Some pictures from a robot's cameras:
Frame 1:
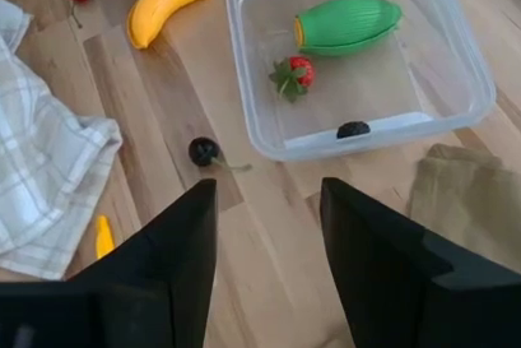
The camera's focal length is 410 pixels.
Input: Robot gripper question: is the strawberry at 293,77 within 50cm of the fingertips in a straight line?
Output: Yep
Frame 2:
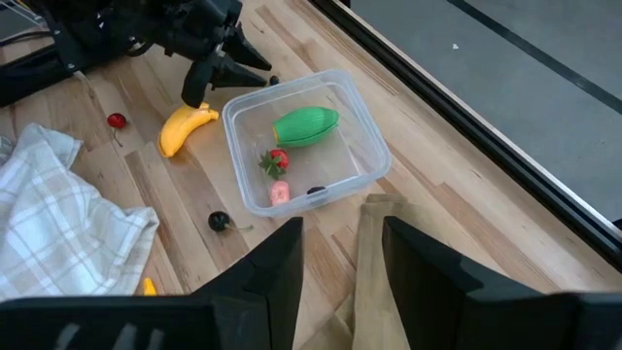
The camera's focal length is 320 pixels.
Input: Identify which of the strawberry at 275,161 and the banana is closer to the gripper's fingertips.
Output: The strawberry
